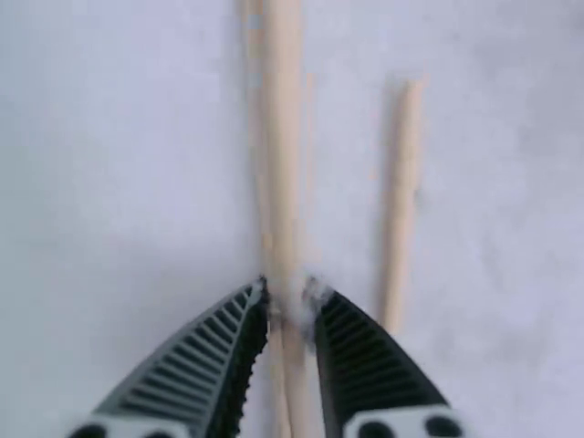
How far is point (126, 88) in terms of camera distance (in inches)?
4.14

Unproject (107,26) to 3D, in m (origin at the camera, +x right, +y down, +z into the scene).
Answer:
(-0.045, -0.047, 0.100)

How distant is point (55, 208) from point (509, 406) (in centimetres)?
15.0

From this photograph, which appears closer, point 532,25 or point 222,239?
point 532,25

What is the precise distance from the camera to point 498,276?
0.380 ft

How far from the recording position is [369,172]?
10.9 cm

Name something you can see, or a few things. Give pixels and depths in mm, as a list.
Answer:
- chopstick (281, 137): 106 mm

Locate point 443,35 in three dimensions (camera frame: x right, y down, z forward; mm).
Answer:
(35, -43, 97)

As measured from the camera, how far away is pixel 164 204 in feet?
0.377

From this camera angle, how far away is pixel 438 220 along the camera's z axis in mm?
112

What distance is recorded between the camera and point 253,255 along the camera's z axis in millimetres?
118

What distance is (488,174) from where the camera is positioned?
0.107 m

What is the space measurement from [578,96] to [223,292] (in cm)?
10.6

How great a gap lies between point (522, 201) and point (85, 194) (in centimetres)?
11.8

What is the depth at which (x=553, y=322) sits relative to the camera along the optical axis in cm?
12.0

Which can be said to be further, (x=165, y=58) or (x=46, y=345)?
(x=46, y=345)

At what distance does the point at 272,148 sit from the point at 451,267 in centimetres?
6.0

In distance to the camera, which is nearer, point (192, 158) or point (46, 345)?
point (192, 158)
